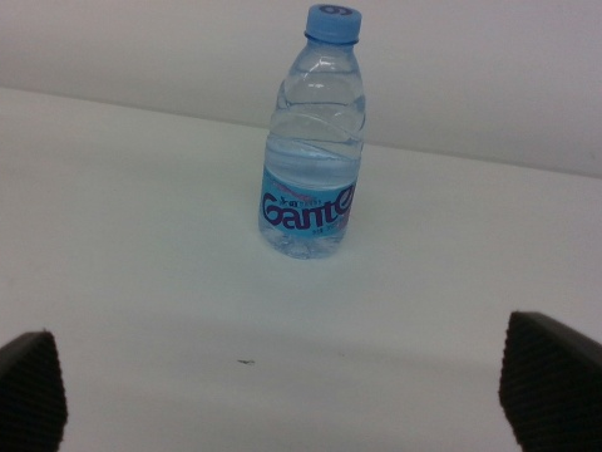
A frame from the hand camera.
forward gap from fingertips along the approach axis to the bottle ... 9.4 inches.
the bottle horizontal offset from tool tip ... Right: 1.0 inches.
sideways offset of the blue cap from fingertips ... Right: 1.2 inches.
